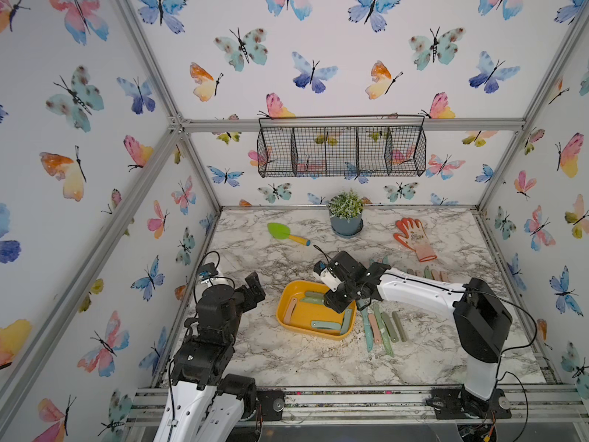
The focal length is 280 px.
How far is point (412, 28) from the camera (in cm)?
76.8
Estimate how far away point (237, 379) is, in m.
0.677
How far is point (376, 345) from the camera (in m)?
0.862
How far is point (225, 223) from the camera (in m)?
1.183
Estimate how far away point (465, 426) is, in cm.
76.6
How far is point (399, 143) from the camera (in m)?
0.988
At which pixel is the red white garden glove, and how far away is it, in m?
(413, 234), 1.113 m
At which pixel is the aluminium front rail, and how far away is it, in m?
(303, 406), 0.765 m
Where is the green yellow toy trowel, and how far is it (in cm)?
(280, 231), 115.9 cm
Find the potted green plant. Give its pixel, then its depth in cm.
(346, 209), 101.0 cm
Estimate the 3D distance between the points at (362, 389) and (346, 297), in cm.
27.6
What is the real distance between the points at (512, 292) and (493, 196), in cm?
42.1
